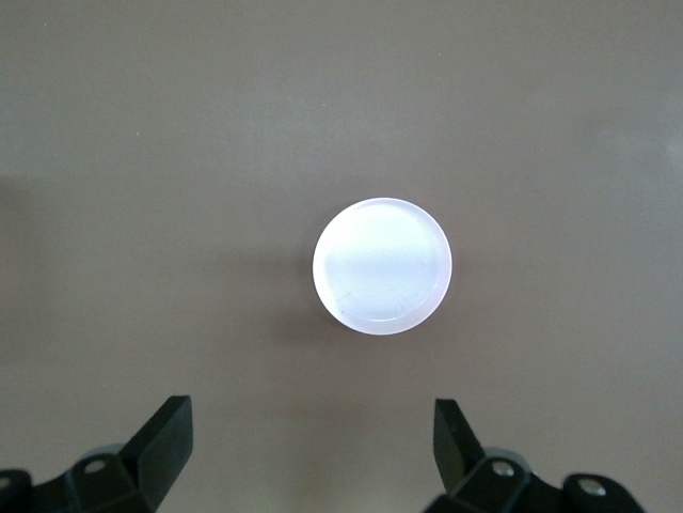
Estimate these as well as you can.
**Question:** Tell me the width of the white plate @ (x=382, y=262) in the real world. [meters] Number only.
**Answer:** 0.184

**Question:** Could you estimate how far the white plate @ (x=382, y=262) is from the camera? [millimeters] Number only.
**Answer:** 558

